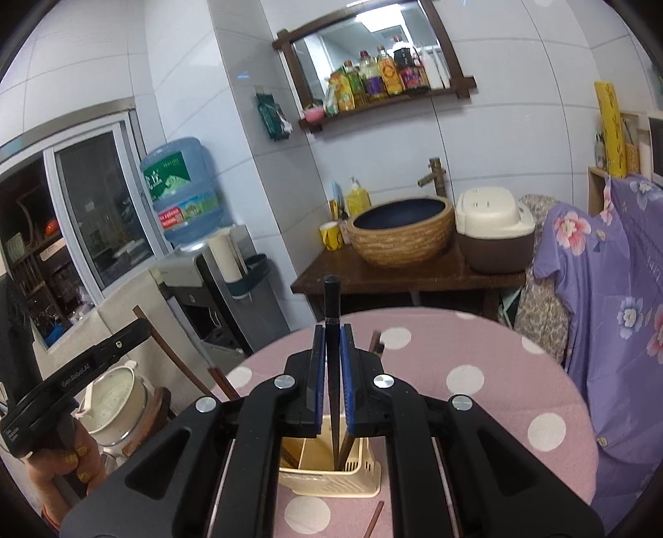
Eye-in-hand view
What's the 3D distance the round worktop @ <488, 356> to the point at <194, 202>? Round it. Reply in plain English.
The segment joining the round worktop @ <488, 356> and the point at <194, 202> has a length of 0.95 m.
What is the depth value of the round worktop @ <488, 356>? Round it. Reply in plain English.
The camera sees the round worktop @ <488, 356> at a depth of 0.39 m.
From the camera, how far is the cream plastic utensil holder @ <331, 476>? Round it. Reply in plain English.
The distance between the lens and the cream plastic utensil holder @ <331, 476> is 0.18 m.
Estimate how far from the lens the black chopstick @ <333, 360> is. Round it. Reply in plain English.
The distance between the lens and the black chopstick @ <333, 360> is 0.12 m.
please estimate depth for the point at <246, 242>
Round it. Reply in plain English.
Along the camera's viewing axis, the point at <246, 242> is 0.97 m out.
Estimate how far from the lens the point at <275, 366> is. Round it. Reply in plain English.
The point at <275, 366> appears at a camera distance of 0.56 m.
